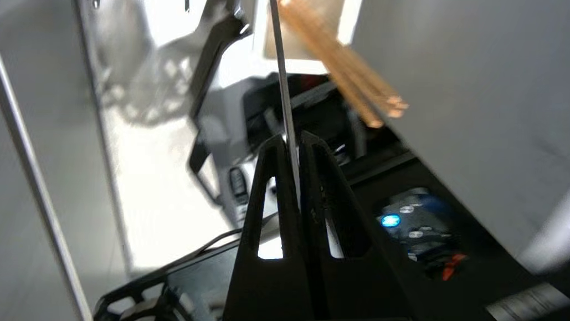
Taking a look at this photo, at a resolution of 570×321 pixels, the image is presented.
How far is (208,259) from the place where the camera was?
42.9cm

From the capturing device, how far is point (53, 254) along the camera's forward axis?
52.2 cm

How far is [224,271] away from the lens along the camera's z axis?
43.7 centimetres

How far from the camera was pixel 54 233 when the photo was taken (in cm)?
52.6

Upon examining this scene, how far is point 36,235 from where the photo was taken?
469mm

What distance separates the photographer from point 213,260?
429 mm

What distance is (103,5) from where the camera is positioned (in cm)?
77.3
